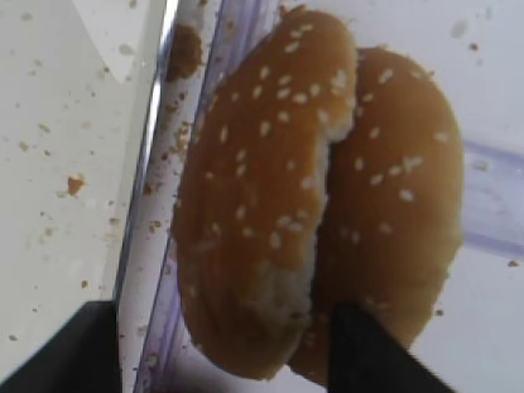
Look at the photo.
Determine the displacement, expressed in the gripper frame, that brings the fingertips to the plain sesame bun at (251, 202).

0.5 cm right, 2.8 cm up, 0.8 cm forward

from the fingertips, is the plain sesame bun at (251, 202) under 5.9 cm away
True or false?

True

